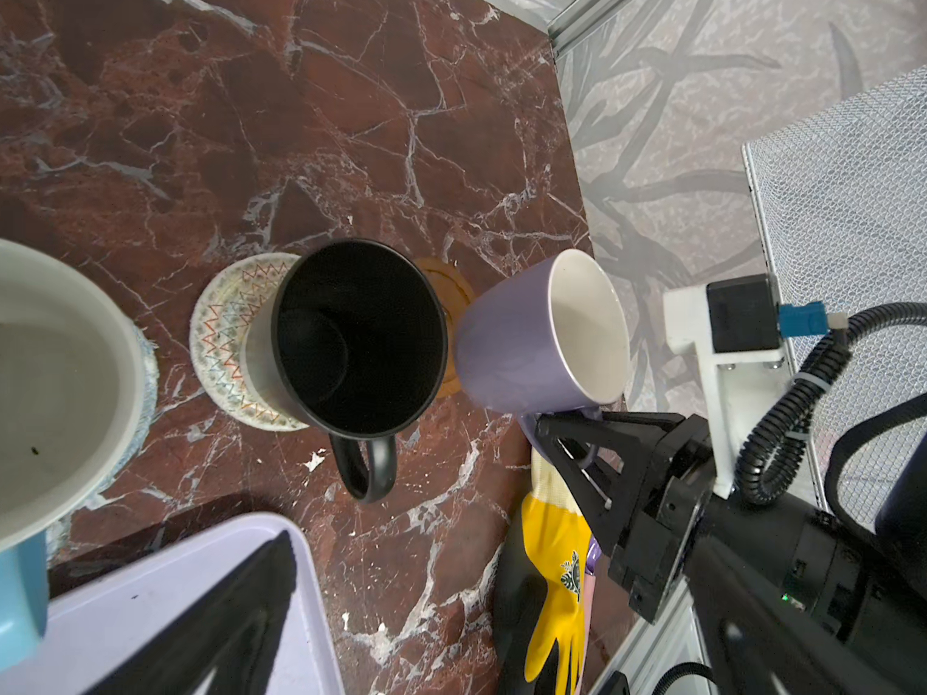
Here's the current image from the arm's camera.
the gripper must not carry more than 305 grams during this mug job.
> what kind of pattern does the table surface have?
marble-like with pale veins
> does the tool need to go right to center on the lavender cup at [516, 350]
yes
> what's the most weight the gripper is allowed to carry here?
305 grams
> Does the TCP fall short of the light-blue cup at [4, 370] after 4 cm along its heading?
yes
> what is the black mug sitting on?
the black mug is sitting on a round cream coaster.
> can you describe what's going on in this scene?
a robot arm on the right is gripping a lavender mug over a dark reddish-brown marbled table. a black mug stands in the middle, with a white-lined mug with a light blue handle on the left and a pale lavender bin below it. something yellow and black lies near the robot arm.
